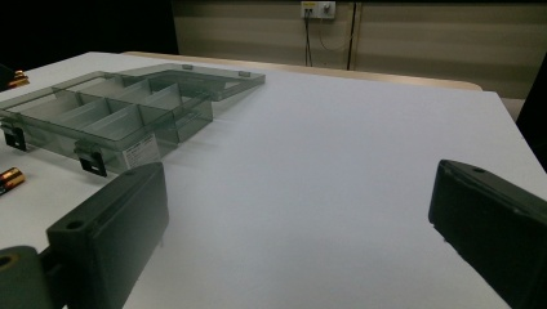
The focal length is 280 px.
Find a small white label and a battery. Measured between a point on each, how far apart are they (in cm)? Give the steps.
Small white label: pixel (141, 153), depth ≈ 24.4 cm
Battery: pixel (14, 177), depth ≈ 24.3 cm
Difference across the image ≈ 11.3 cm
Depth difference = 24.4 − 24.3 = 0.1 cm
Total distance = √(difference across the image² + depth difference²) = √(11.3² + 0.1²) = 11.3 cm
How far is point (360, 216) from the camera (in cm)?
20.3
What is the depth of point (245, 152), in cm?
27.8
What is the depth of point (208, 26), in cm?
164.0
